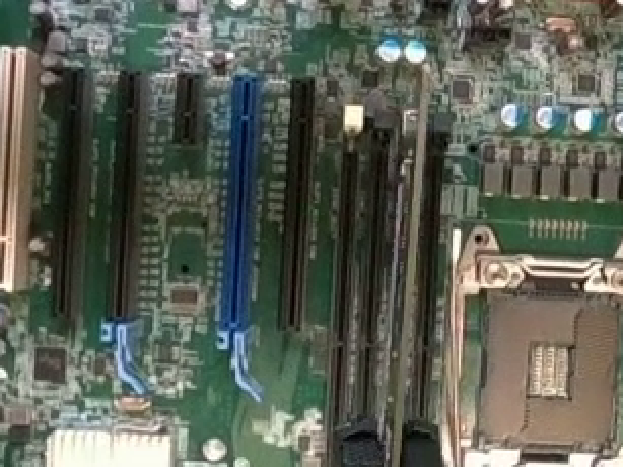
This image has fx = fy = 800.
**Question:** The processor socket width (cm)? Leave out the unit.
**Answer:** 4.9

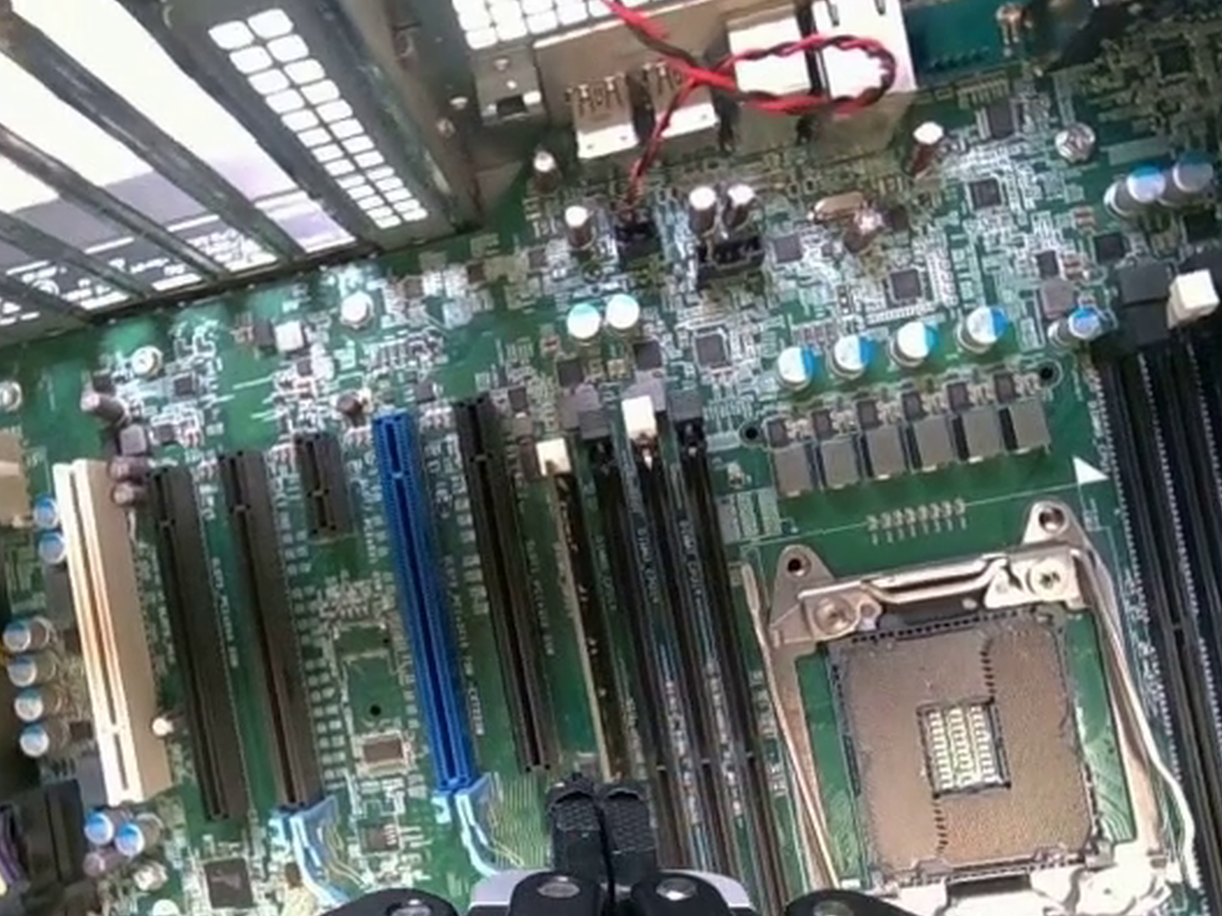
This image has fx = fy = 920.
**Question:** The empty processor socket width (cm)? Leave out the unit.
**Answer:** 4.8

